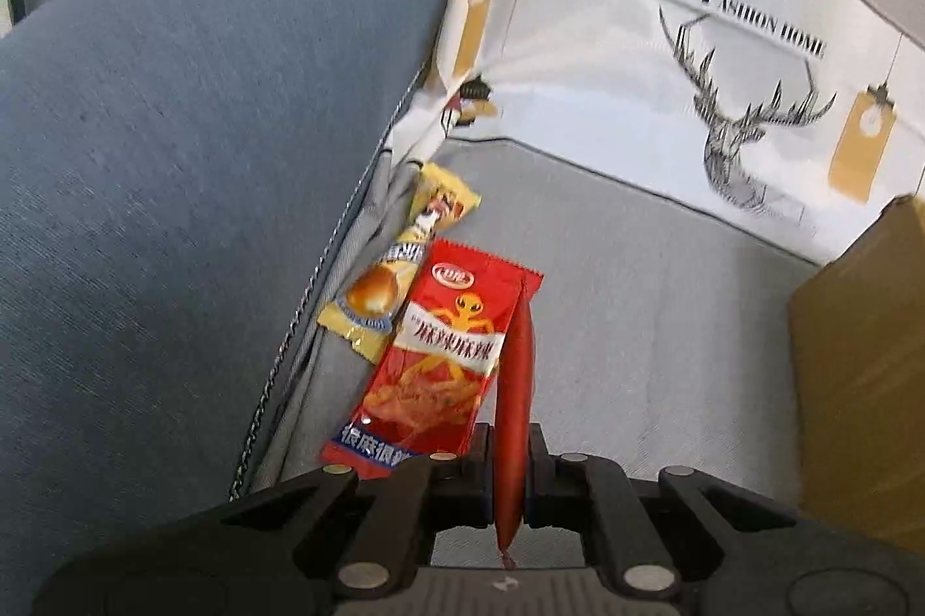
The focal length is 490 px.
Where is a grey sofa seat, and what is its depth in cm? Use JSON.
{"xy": [197, 107], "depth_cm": 11.3}
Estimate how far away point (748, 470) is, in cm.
24.5
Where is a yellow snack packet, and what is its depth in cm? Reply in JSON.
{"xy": [364, 307], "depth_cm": 23.3}
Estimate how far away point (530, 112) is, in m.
0.365
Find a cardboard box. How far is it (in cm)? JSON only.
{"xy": [920, 342], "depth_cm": 18.2}
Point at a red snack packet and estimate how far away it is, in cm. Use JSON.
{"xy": [426, 389], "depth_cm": 22.4}
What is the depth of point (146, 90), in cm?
9.9
